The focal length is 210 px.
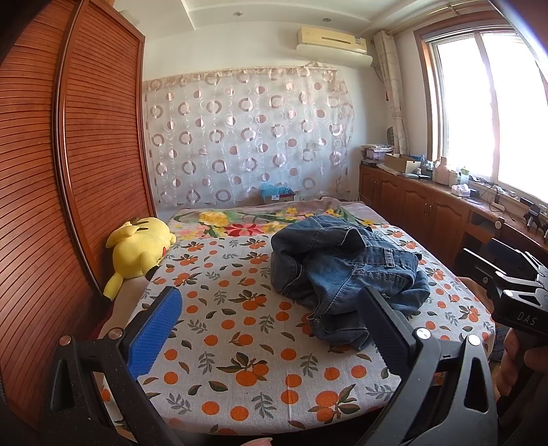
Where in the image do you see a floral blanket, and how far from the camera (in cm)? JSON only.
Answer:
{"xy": [239, 219], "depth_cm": 132.4}

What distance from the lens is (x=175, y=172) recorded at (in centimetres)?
196.1

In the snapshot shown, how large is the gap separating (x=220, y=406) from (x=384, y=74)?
8.852 feet

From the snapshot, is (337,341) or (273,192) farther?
(273,192)

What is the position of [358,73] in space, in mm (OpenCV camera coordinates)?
(1008, -1766, 1726)

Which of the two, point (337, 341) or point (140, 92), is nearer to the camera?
point (337, 341)

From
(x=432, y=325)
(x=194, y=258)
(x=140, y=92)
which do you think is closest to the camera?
(x=432, y=325)

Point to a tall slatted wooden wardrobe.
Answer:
(69, 171)

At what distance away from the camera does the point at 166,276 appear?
407 mm

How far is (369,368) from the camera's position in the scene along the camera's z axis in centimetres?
20.5

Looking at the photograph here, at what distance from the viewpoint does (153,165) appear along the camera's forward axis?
1.892 meters

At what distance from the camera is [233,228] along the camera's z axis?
1.211 meters

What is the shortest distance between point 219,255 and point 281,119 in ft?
6.054

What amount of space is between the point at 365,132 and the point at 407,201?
1.007 metres

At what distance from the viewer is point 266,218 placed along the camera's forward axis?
4.351ft

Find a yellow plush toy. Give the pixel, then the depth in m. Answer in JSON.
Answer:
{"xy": [140, 254], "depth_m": 0.662}

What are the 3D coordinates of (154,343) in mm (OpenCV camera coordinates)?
(-51, 50, 74)

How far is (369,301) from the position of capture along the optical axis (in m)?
0.092

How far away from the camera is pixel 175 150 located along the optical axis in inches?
73.64

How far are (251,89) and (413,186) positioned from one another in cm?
171.3
